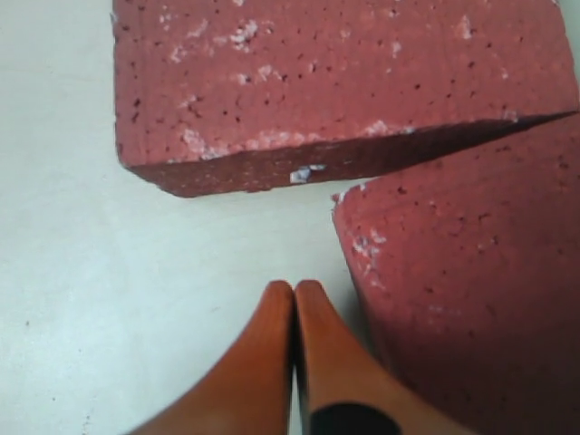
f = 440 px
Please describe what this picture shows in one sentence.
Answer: The picture shows two worn red blocks with chipped, speckled surfaces resting on a pale surface, with the orange fingers of a gripper visible at the bottom.
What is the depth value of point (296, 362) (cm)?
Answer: 10.1 cm
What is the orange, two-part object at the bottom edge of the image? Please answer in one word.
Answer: Gripper
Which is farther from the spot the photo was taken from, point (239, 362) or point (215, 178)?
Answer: Point (215, 178)
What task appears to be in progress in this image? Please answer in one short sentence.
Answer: A gripper appears to be positioned to handle red blocks on a pale surface.
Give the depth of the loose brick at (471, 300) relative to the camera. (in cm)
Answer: 10.5 cm
